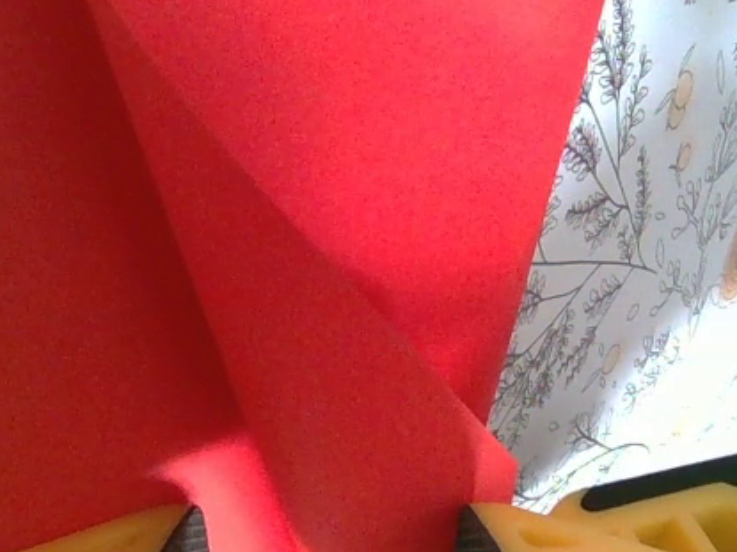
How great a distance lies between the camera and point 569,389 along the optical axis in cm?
17.5

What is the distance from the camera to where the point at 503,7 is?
103 mm

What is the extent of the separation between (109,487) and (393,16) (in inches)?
2.67

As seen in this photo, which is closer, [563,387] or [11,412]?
[11,412]

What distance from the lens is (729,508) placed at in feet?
0.408

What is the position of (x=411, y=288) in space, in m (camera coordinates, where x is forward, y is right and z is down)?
(0.109, 0.006, 0.002)

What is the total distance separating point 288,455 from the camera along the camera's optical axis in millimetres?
91

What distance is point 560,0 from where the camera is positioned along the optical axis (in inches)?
4.46

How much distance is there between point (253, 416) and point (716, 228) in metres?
0.181

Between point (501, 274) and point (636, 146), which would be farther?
point (636, 146)

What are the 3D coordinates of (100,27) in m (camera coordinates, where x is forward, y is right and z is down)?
(0.063, -0.025, -0.023)

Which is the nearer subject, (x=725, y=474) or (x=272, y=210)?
(x=272, y=210)

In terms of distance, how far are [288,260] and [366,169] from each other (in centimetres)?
2.0

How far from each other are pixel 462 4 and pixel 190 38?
4.3cm

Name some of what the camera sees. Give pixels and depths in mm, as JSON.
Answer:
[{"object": "paper", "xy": [329, 121], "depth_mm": 87}]

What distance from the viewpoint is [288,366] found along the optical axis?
0.086 metres

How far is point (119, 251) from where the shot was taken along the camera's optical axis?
71mm

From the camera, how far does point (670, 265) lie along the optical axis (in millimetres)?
199
